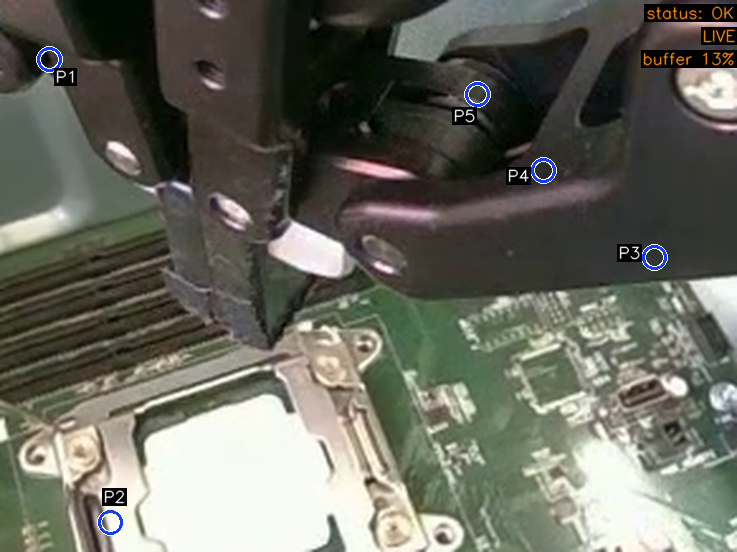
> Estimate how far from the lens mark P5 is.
10.7 cm, roughly.
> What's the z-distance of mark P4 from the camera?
That's 9.3 cm.
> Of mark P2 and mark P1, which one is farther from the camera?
Mark P2 is further away.
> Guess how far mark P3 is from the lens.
About 9.1 cm.
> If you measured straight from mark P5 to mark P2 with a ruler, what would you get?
It's about 18.4 cm.
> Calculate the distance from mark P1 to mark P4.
About 5.6 cm, straight-line.
